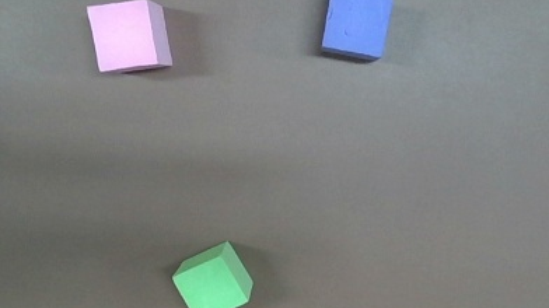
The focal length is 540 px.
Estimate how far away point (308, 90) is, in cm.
59.1
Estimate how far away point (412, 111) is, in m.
0.59
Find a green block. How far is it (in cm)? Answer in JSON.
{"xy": [213, 283], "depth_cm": 56.5}
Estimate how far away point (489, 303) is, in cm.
63.1
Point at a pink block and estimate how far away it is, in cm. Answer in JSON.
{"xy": [126, 28], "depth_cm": 51.7}
